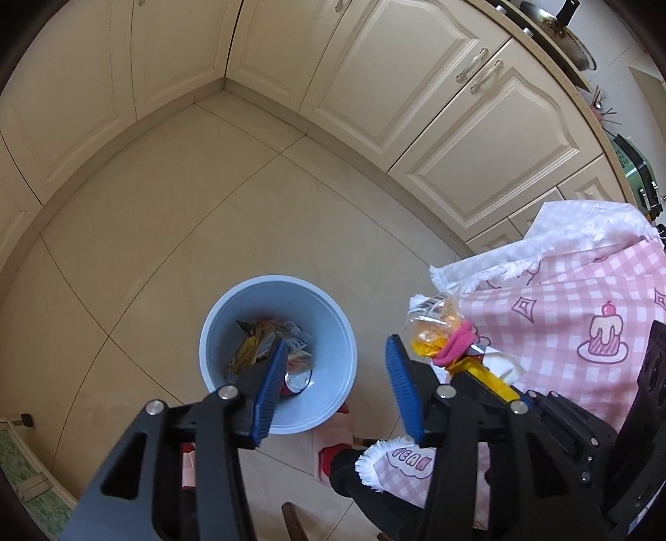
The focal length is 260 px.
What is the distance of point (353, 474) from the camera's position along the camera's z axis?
37.7cm

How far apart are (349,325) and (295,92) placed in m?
0.838

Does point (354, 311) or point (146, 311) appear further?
point (354, 311)

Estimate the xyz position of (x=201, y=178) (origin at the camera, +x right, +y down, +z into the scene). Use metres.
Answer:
(-0.418, -0.311, 0.678)

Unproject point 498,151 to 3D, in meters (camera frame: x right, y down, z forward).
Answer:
(0.487, -0.379, 0.581)

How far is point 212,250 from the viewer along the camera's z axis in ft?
2.058

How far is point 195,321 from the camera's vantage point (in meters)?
0.552

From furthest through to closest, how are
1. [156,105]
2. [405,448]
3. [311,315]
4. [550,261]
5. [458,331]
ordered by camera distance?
[156,105], [311,315], [405,448], [550,261], [458,331]

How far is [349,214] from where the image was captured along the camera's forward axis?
84.1 cm

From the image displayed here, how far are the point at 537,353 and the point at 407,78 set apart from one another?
748 mm

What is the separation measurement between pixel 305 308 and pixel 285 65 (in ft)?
2.750

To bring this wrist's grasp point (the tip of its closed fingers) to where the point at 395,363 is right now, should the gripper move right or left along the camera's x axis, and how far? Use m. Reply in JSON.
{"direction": "right", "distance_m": 0.026}

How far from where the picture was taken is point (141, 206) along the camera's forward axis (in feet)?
1.886

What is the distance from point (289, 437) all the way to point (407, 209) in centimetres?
88.1

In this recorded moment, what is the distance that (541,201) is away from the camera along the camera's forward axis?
602mm

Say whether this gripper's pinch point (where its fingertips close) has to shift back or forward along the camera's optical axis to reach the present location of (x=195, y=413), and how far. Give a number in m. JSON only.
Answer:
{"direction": "back", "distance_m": 0.064}

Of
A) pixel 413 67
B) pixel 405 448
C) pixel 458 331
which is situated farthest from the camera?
pixel 413 67

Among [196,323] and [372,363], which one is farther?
[372,363]

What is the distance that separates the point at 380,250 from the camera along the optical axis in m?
0.839

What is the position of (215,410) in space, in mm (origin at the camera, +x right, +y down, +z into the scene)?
(-37, 41, 65)

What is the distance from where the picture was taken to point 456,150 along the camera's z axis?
2.168ft

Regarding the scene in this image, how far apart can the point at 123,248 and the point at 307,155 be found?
701 mm

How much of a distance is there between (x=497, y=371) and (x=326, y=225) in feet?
2.348

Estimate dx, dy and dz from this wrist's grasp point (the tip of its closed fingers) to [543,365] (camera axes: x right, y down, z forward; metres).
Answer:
(0.182, 0.041, 0.028)

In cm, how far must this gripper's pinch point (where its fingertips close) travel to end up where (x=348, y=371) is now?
29.2

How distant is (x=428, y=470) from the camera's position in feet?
0.784
